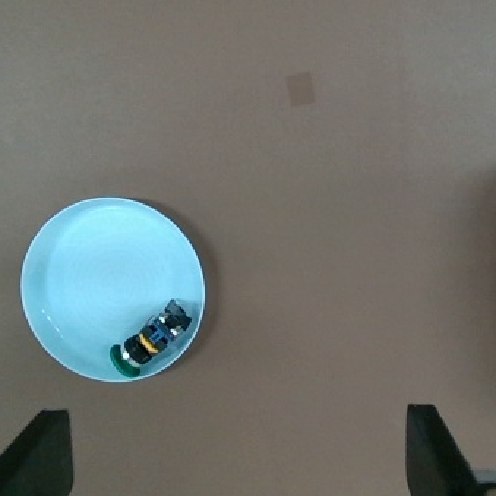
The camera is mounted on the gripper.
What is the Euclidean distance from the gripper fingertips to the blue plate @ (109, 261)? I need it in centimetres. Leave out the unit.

44

